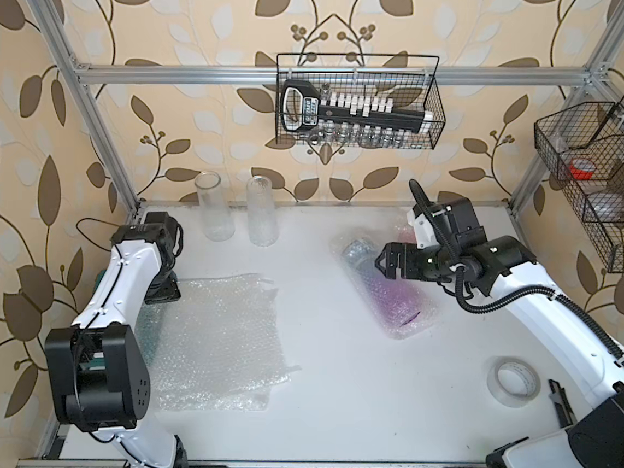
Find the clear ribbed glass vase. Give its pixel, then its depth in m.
(264, 229), 1.149 m
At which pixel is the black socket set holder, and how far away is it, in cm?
(303, 105), 85.4 cm
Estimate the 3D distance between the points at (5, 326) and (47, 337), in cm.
39.7
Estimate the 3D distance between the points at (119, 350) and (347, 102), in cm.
64.1
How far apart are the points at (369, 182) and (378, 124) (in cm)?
35.1
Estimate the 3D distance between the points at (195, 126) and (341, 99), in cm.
42.8
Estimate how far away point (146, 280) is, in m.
0.586
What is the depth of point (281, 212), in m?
1.228
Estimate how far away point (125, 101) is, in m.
1.015
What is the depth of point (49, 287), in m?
0.890
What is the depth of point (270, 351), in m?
0.925
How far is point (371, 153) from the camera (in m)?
1.138
